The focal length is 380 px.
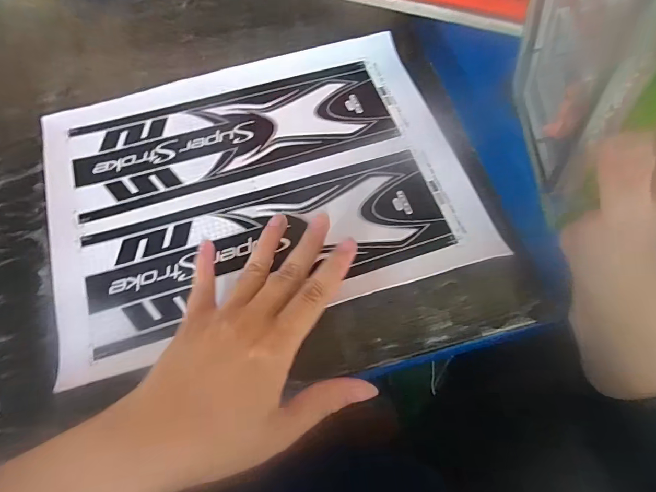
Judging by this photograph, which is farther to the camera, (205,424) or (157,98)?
(157,98)

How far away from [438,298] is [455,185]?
0.096 meters

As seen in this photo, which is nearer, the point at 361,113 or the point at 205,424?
the point at 205,424

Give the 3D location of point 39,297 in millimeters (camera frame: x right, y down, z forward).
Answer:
(-205, 37, 264)

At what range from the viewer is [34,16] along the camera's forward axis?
368mm

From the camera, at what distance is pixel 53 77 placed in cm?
34.3

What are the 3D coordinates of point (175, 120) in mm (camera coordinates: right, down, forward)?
(-133, -109, 331)

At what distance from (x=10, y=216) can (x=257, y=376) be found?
24.5 centimetres

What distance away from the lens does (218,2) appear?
394 millimetres

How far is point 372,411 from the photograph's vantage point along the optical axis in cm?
54.5

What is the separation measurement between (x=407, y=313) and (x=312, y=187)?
123 millimetres

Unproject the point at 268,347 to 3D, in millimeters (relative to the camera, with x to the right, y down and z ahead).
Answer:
(-33, 56, 211)

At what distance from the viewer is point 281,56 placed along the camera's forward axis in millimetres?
363

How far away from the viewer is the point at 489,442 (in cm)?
46.0

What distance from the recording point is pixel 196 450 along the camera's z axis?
19.1 cm

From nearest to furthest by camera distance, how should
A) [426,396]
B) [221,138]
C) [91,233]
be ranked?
[91,233], [221,138], [426,396]

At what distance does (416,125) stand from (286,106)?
115 millimetres

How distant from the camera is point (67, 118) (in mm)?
327

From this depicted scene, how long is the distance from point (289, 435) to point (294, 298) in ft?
0.248

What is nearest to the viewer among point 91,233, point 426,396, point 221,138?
point 91,233

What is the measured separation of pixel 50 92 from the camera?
13.29 inches

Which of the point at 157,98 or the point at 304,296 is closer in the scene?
the point at 304,296

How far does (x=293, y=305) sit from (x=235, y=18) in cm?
31.7
